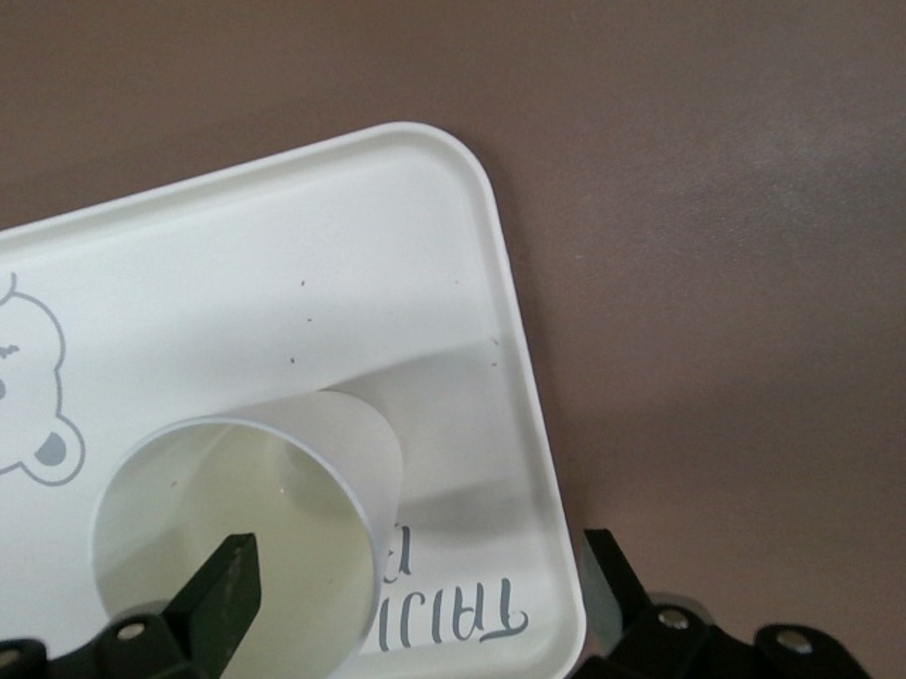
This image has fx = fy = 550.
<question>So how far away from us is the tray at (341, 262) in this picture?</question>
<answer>207 millimeters</answer>
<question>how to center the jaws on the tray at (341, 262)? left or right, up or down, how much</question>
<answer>left: 32 millimeters, then up: 84 millimeters</answer>
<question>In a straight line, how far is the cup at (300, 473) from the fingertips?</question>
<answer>74 millimeters</answer>
